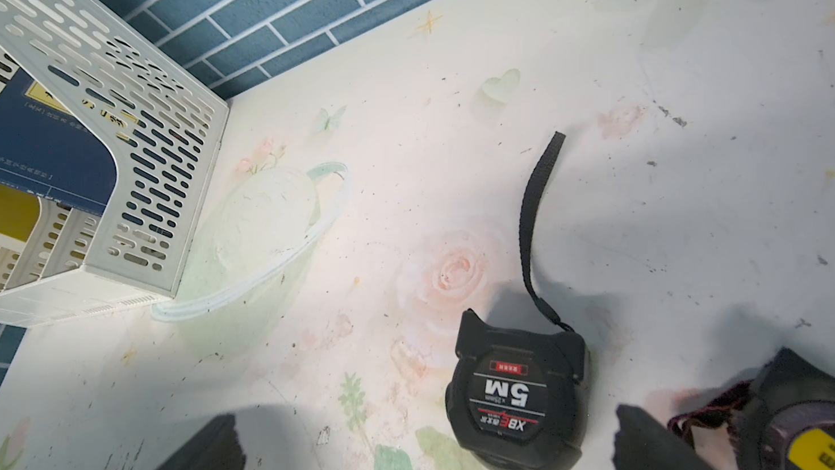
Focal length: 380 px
Input: How deep is the black tape measure located at 516,392 relative to the fingertips, in the gripper's pointing direction?
A) 4.0 centimeters
B) 7.0 centimeters
Output: B
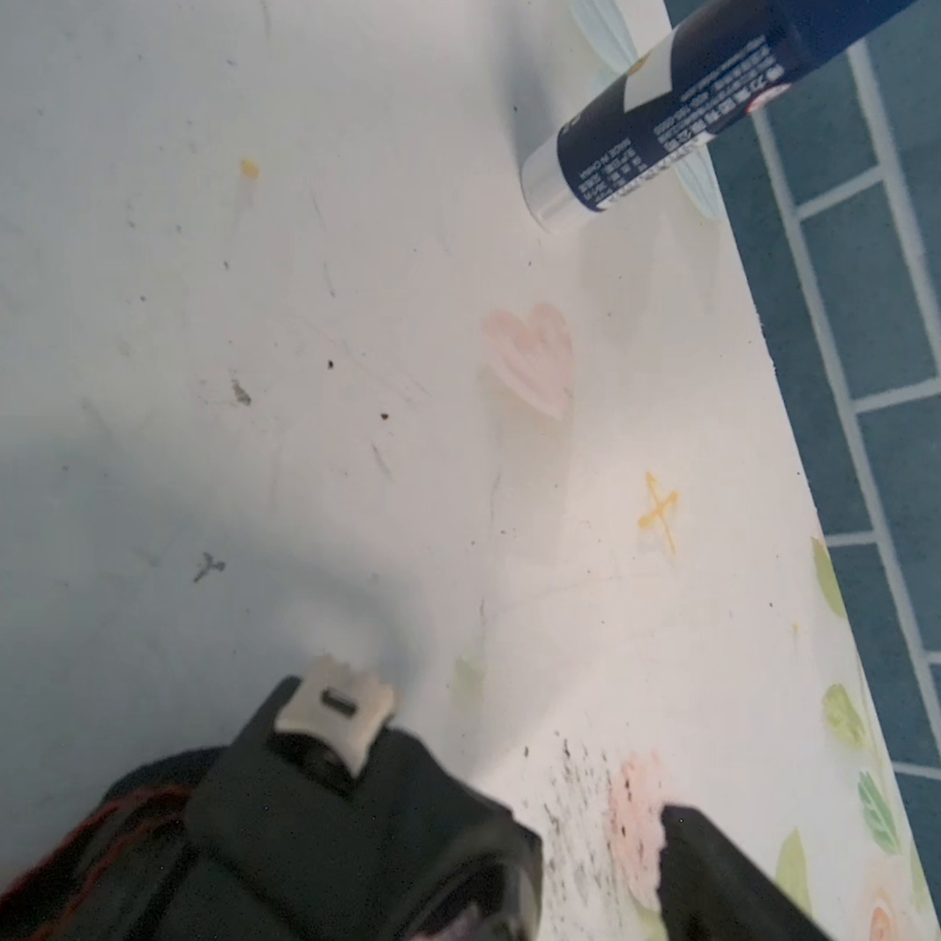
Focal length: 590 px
Input: How deep is the blue glue stick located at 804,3 relative to the fingertips, in the gripper's pointing direction?
A) 19.9 centimeters
B) 43.9 centimeters
C) 4.1 centimeters
D) 9.1 centimeters
Output: D
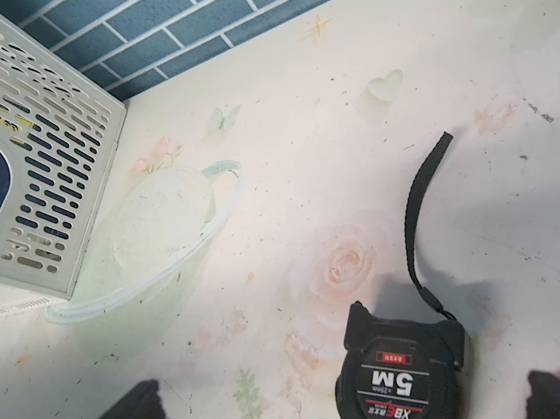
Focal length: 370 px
Input: How deep is the black tape measure located at 401,389 relative to the fingertips, in the gripper's pointing direction?
A) 24.2 centimeters
B) 12.4 centimeters
C) 3.2 centimeters
D) 6.3 centimeters
Output: D
